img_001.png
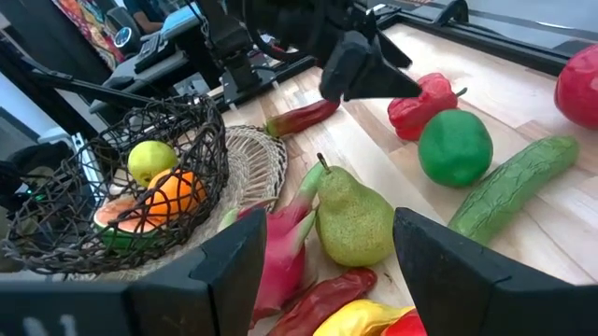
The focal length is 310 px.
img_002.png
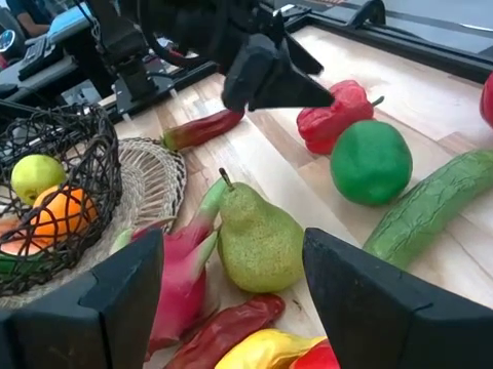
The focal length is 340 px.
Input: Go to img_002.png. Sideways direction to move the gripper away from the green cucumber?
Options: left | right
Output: left
